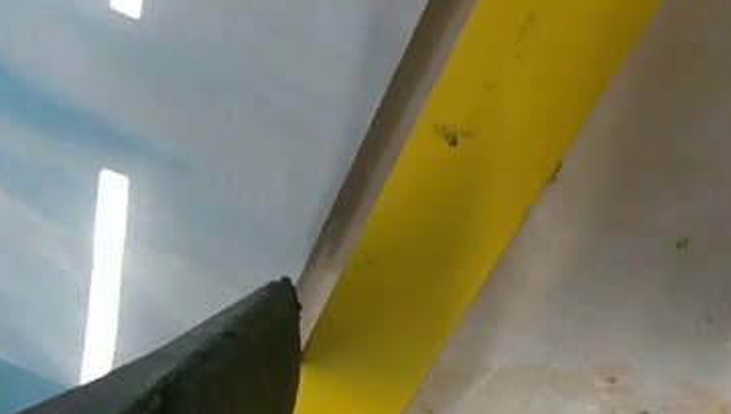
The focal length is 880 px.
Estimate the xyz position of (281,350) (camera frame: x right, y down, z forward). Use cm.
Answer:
(-1.2, 2.1, 13.8)

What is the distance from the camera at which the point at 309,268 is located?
171 mm

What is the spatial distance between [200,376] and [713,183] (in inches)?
3.19

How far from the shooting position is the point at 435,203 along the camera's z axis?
0.140 meters

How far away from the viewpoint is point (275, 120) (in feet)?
0.509

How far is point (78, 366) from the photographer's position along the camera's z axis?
0.671ft

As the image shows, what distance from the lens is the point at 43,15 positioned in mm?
158

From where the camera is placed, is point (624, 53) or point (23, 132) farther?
point (23, 132)

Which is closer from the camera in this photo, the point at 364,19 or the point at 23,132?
the point at 364,19

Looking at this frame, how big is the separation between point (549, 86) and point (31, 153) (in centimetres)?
9.9

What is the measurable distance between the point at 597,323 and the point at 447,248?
34mm

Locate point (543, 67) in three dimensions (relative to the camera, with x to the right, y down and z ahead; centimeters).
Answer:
(2.5, -2.0, 12.3)

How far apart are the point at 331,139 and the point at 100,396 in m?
0.065

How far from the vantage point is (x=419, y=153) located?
13.6 cm

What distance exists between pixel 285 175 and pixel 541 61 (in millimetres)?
56

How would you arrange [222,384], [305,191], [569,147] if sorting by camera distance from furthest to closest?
1. [305,191]
2. [569,147]
3. [222,384]

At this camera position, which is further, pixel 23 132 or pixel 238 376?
pixel 23 132

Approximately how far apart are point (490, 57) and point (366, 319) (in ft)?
0.176

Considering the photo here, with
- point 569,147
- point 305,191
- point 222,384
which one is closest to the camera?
point 222,384

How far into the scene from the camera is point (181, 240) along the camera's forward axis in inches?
6.94

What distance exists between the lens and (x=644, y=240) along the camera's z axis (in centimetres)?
14.2

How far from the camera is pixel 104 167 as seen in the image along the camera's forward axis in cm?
17.2

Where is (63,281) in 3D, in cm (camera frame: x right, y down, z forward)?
(-5.9, 1.5, 19.1)
